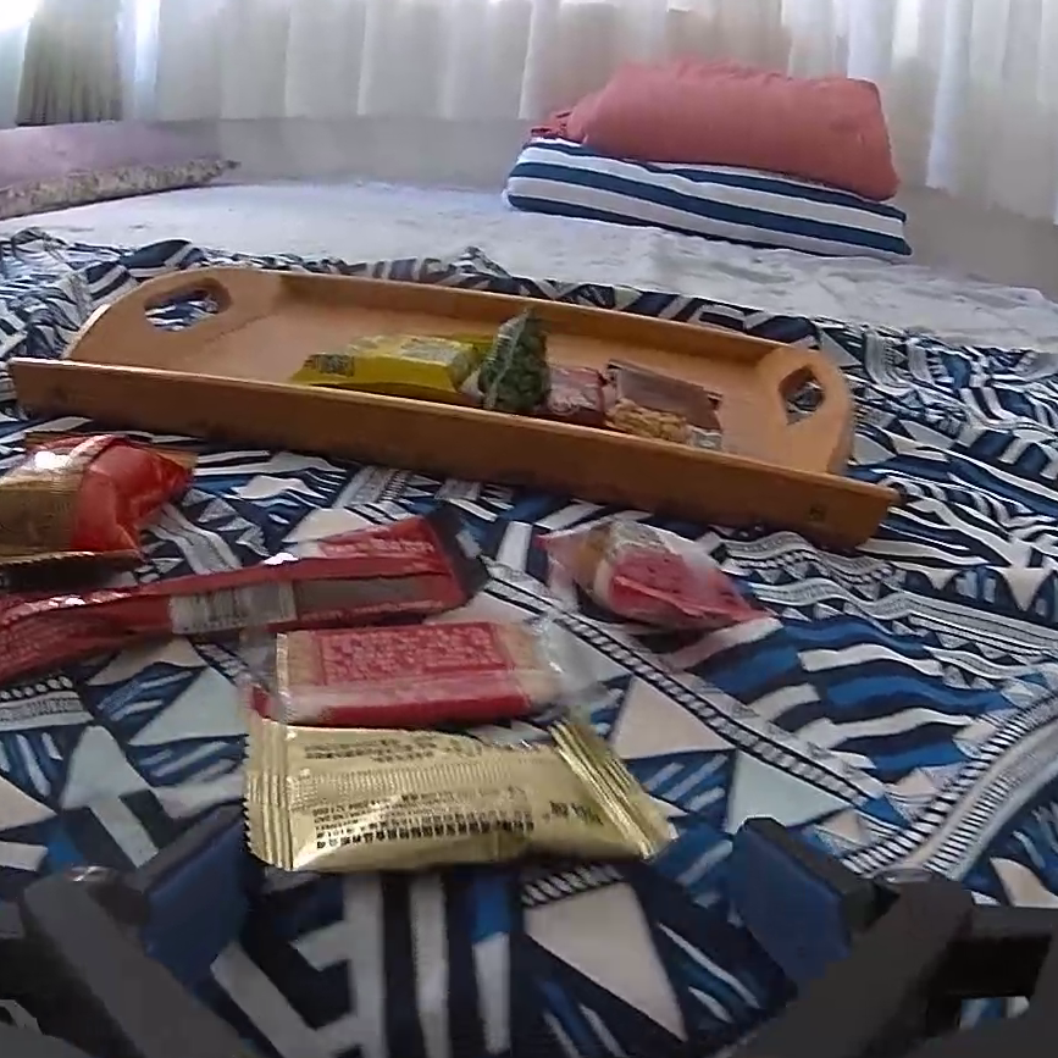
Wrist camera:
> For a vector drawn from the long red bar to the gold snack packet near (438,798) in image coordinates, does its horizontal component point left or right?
right
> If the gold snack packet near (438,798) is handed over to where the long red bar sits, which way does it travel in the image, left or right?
left
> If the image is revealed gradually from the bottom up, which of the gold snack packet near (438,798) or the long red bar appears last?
the long red bar
